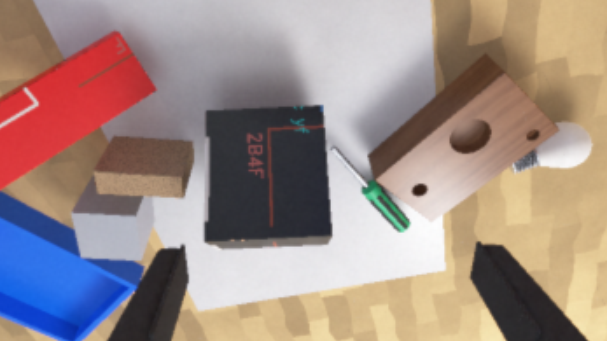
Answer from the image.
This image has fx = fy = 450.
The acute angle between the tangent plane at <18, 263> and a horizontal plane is 0°.
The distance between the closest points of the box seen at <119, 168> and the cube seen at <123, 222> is 0.018 meters.
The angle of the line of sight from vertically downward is 36°.
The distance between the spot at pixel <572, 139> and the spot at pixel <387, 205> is 0.128 meters.
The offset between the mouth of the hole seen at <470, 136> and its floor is 0.009 meters.
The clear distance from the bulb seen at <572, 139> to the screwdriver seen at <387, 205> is 0.081 meters.
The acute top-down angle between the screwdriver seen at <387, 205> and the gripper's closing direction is 52°.
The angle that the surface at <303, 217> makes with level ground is 51°.
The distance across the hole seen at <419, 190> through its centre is 0.011 meters.
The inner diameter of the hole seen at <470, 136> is 0.026 meters.
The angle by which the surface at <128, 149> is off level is 90°.
